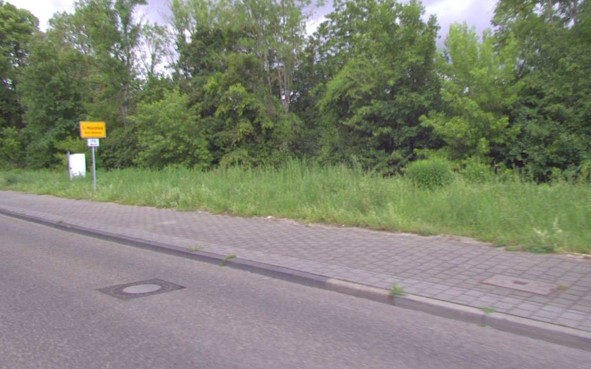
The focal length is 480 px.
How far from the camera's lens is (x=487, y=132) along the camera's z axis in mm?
21192

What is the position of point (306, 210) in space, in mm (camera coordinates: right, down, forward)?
(252, 551, 10501)

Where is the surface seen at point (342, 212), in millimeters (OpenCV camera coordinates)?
(963, 544, 9605)

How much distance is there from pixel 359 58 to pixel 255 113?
27.4ft

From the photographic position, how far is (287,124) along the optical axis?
115ft

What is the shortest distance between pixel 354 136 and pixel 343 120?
1.19 metres

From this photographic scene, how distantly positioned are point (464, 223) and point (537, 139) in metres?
14.8

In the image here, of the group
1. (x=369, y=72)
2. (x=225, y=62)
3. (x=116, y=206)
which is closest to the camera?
(x=116, y=206)

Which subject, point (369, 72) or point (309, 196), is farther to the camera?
point (369, 72)

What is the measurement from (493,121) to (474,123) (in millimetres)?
828

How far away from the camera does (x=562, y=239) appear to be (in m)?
6.71

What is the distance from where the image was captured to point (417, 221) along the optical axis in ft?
29.0

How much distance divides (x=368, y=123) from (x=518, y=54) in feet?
28.1

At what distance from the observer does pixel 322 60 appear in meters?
42.0

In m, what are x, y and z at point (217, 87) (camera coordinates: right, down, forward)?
(-5.72, -7.01, 35.63)

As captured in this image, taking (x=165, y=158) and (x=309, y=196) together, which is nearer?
(x=309, y=196)

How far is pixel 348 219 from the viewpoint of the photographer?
9.59 m

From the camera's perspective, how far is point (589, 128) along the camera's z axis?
65.7ft

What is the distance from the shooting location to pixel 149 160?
42.3 meters

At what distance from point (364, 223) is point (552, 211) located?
131 inches

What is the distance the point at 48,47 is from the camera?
50.1 m

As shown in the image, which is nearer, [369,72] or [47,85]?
[369,72]

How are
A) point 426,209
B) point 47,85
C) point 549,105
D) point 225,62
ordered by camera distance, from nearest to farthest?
point 426,209, point 549,105, point 225,62, point 47,85
